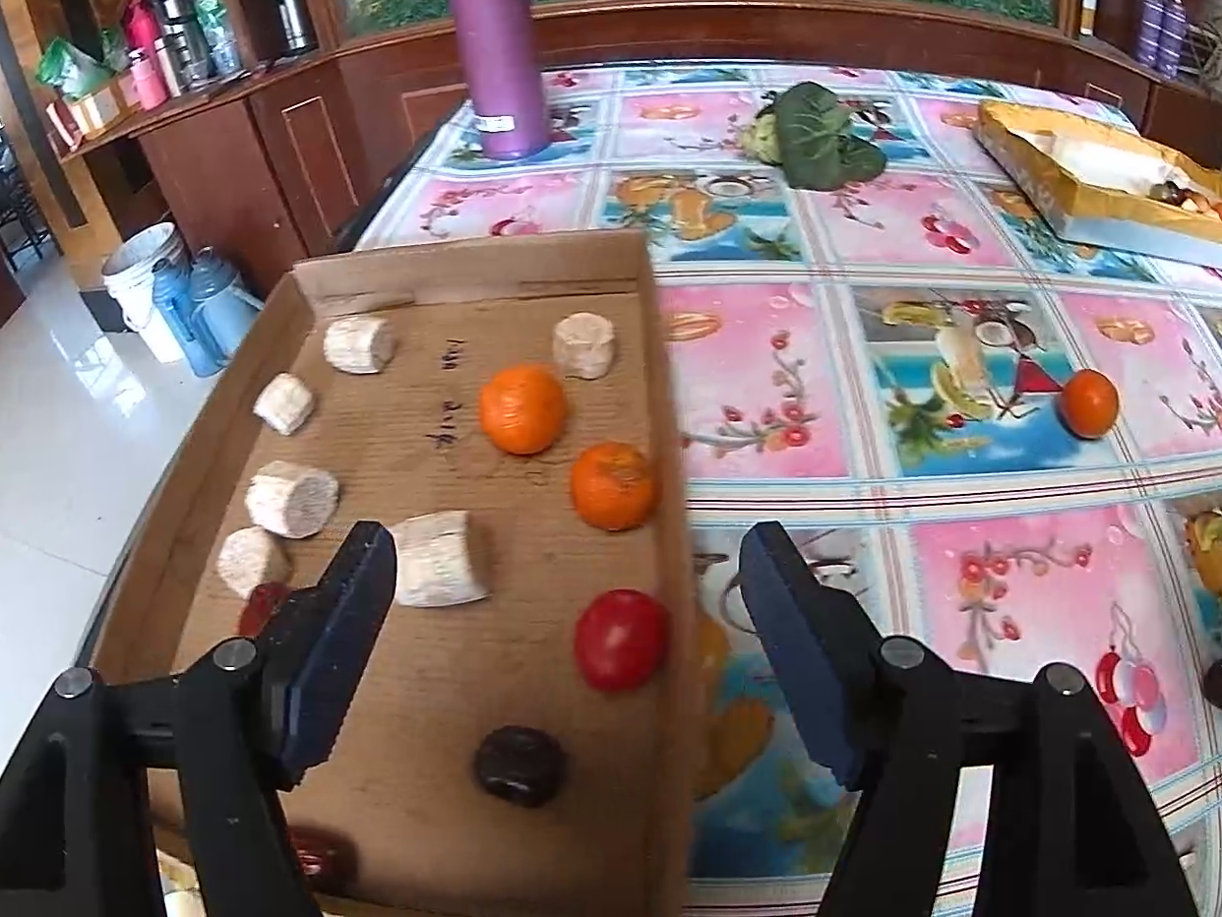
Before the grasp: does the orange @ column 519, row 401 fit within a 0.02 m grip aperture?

no

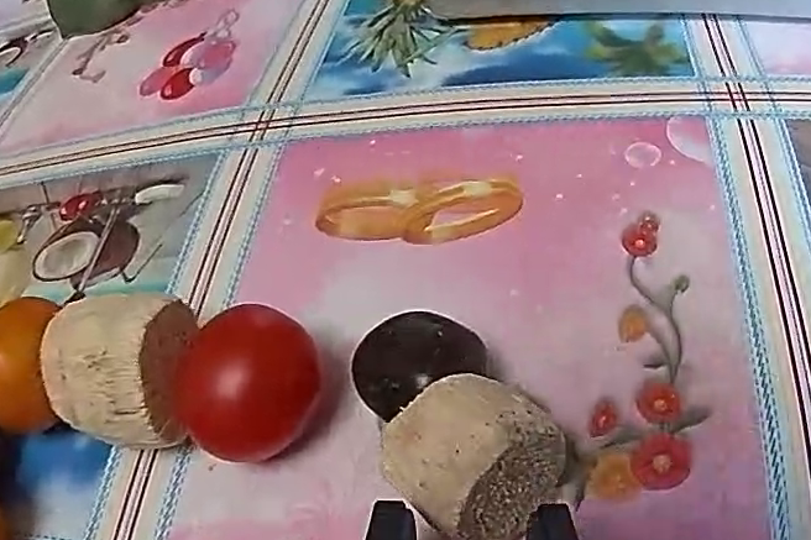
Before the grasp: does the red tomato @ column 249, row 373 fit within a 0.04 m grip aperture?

yes

